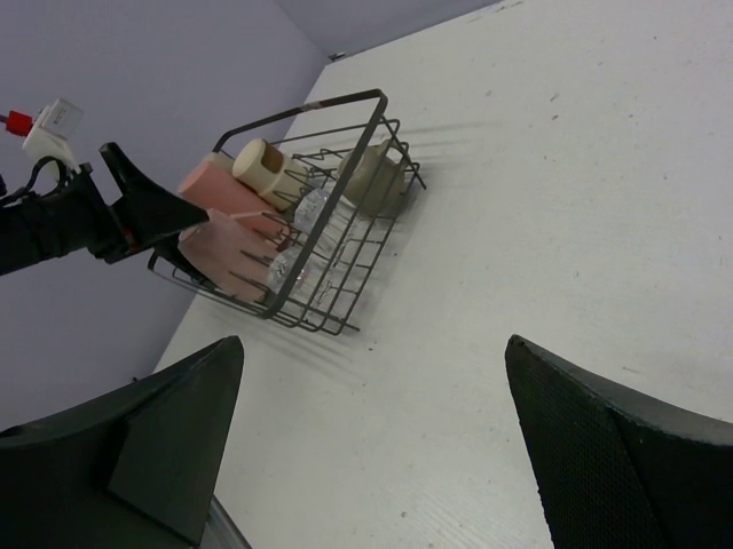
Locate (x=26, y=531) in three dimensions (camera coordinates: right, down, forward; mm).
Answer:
(-48, 35, 62)

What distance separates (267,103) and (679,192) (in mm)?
756

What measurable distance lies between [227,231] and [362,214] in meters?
0.17

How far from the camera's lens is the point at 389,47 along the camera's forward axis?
2.391 ft

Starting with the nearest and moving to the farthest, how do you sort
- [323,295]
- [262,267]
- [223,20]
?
1. [323,295]
2. [262,267]
3. [223,20]

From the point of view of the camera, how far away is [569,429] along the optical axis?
10.0 centimetres

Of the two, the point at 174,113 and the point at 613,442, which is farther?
the point at 174,113

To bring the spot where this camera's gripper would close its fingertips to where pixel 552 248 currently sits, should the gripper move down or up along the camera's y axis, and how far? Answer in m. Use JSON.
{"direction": "up", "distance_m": 0.044}

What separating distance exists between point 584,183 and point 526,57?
20.5 centimetres

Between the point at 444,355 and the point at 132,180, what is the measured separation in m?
0.34

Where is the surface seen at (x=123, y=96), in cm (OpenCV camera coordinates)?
(-40.6, -29.8, 71.7)

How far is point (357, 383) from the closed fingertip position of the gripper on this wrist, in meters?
0.30

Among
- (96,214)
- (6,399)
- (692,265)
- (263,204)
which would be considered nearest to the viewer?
(692,265)

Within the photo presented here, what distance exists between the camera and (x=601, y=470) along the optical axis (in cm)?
8.6

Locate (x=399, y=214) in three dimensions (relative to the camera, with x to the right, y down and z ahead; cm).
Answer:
(2.6, -7.6, 50.9)

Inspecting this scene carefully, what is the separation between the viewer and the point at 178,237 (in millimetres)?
588

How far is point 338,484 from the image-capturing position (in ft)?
1.30

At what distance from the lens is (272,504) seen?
0.44 meters

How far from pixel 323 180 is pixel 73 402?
55.8 cm

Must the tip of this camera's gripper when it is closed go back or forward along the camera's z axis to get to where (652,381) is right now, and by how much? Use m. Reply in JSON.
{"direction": "forward", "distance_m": 0.123}

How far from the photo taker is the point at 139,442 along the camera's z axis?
0.09 m

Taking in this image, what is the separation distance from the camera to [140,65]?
72.5 cm

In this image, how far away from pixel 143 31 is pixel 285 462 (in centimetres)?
70.6

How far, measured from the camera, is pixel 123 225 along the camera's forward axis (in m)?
0.44

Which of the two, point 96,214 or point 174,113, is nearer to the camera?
point 96,214

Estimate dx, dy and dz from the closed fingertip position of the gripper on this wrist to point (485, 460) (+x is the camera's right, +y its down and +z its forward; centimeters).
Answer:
(7.9, 10.9, 16.9)

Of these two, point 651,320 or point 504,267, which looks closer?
point 651,320
